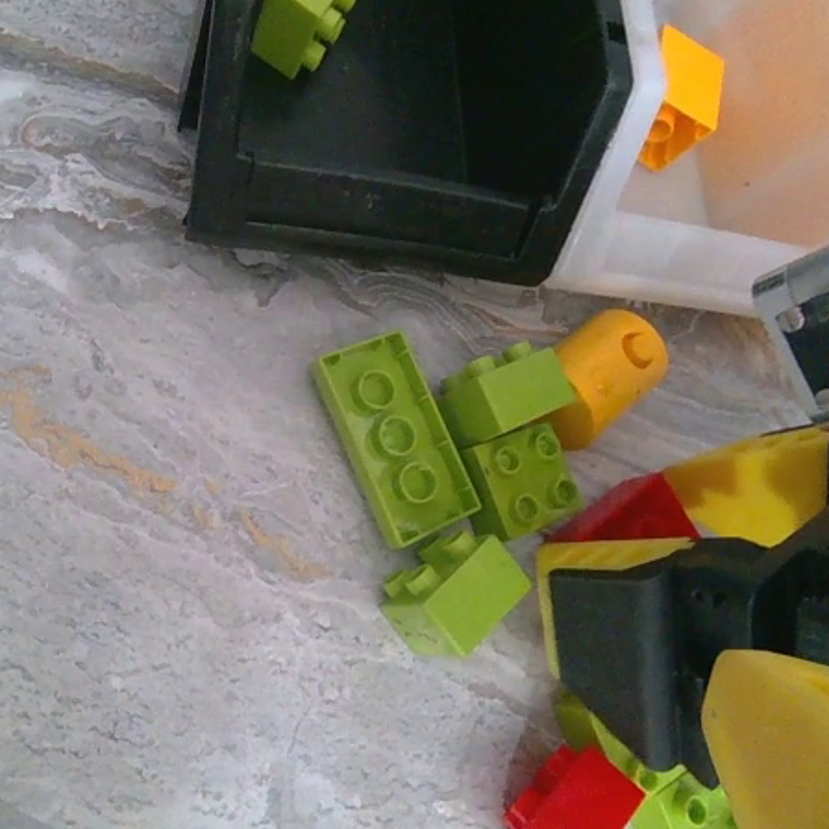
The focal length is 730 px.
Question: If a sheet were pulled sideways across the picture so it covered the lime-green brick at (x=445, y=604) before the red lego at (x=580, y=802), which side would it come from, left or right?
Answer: Left

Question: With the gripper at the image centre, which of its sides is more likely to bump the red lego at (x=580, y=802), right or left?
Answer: Right

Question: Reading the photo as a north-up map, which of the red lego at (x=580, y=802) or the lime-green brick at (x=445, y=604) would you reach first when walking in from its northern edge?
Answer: The lime-green brick

